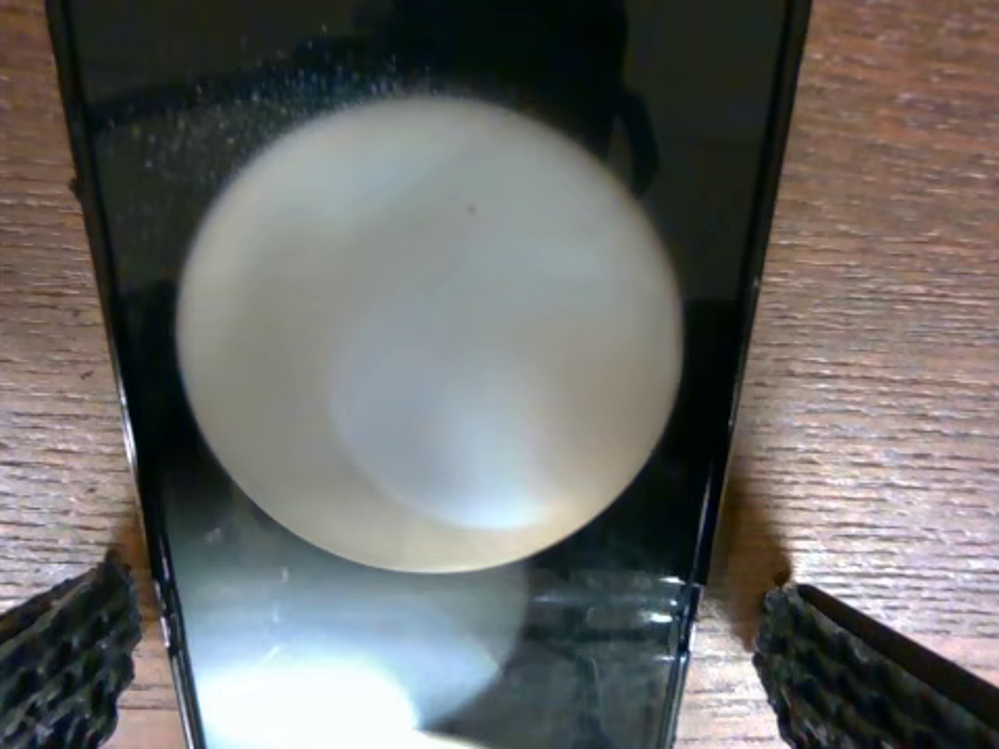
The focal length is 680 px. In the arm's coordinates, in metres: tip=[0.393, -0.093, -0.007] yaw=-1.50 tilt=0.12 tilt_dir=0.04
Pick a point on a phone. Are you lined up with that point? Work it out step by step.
Phone: at (525, 656)
Spot straight below the gripper: (456, 613)
Error right in the picture ≈ 0.009 m
Error up in the picture ≈ -0.008 m
Picture right, in the arm's axes = (cos(yaw), sin(yaw)) = (cos(-1.50), sin(-1.50)) = (0.071, -0.997)
Picture up, in the arm's axes = (-sin(yaw), cos(yaw)) = (0.997, 0.071)
Move = error right · picture right + error up · picture up = 0.009 · (0.071, -0.997) + (-0.008) · (0.997, 0.071) = (-0.007, -0.010) m
New position = tip + move = (0.393, -0.093) + (-0.007, -0.010) = (0.386, -0.103) m
Length of the move = √((-0.007)² + (-0.010)²) = 0.012 m
Lined up (within 0.02 m)? 0.012 < 0.02, so yes
